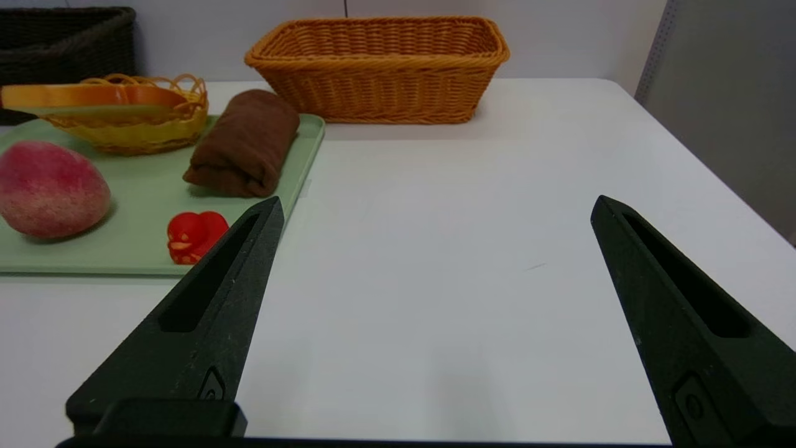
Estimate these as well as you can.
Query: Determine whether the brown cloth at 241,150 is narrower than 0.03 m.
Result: nope
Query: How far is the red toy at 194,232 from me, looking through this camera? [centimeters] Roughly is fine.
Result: 28
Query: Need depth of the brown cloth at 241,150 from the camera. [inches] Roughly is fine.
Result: 13
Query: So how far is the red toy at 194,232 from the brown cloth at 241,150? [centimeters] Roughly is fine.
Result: 9
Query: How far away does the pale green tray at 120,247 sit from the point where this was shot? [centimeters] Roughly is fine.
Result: 32
